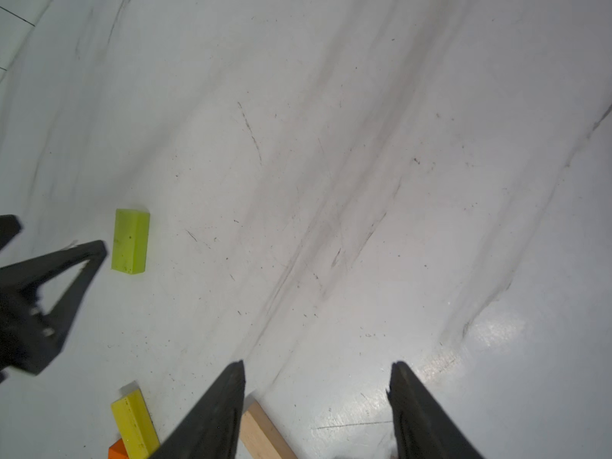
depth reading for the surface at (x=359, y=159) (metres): 0.206
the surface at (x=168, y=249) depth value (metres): 0.268
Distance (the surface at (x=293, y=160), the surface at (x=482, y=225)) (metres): 0.154
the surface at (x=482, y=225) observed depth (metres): 0.179
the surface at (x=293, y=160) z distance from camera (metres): 0.223
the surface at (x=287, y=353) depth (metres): 0.229
